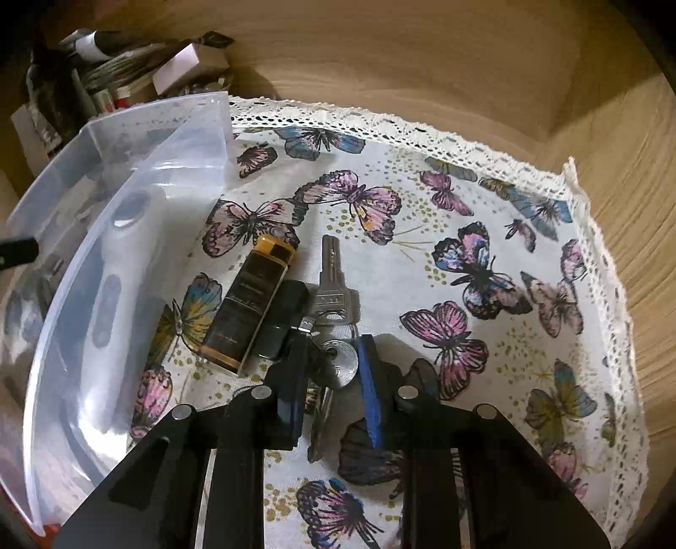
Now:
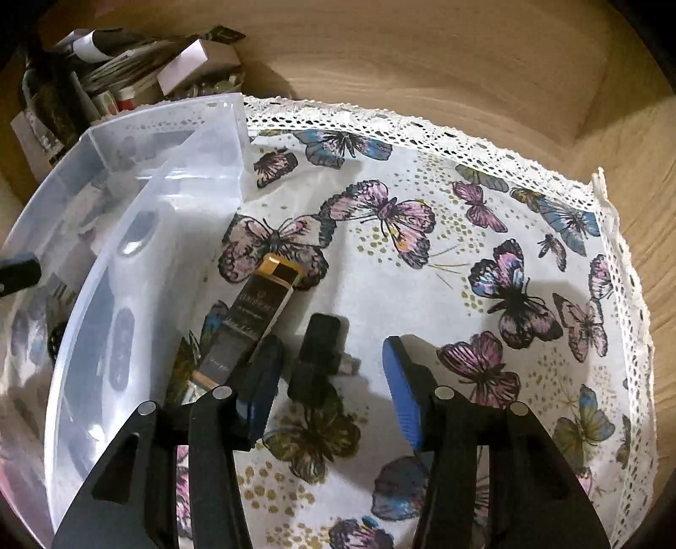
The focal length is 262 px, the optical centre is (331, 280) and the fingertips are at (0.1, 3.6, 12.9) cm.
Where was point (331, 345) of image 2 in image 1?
[300, 311]
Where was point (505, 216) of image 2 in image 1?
[473, 202]
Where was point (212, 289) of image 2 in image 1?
[196, 263]
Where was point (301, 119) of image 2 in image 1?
[282, 118]
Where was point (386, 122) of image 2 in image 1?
[361, 119]
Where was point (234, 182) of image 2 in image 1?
[218, 172]
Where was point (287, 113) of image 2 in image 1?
[269, 112]
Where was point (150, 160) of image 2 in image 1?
[143, 155]
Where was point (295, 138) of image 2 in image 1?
[276, 134]
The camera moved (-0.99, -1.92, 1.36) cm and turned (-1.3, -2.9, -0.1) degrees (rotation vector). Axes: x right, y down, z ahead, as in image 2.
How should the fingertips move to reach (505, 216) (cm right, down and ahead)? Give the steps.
Match in image 1: (473, 202)
Lens distortion: noticeable, but triangulation still works here
Corrected for the turn = (473, 202) rotated by (1.3, 2.9, 0.1) degrees = (492, 193)
Shift in y = 193 - 216 = -23 px
Pixels from centre = 193 - 280 = -87 px
Depth = (focal length × move down - pixels from centre × move ahead) / shift = (262 × (-1.92) - (-87) × 1.36) / (-23) = (-503.04 - (-118.32)) / (-23) = -384.72 / (-23) = 16.7 cm
Right of the camera ≈ 13.7 cm
Down from the camera ≈ -5.0 cm
Offset = (right, down, depth) - fingertips = (13.7, -5.0, 16.7) - (0.1, 3.6, 12.9) = (13.6, -8.6, 3.8) cm
Between the fingers? no
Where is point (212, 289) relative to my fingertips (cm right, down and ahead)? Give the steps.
Match in image 1: (196, 263)
Lens distortion: too large to triangulate
Depth ≈ 13.5 cm
Right of the camera ≈ -6.6 cm
Down from the camera ≈ 0.5 cm
Offset = (right, down, depth) - fingertips = (-6.6, 0.5, 13.5) - (0.1, 3.6, 12.9) = (-6.7, -3.1, 0.6) cm
Between the fingers? no
